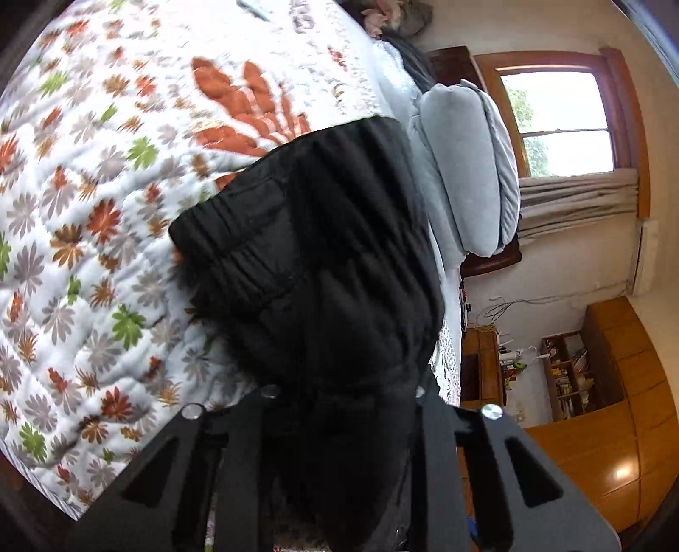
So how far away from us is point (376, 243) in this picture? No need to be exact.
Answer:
About 8 cm from the camera.
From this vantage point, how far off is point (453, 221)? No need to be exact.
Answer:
It's roughly 97 cm from the lens.
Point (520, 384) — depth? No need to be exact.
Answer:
Its depth is about 237 cm.
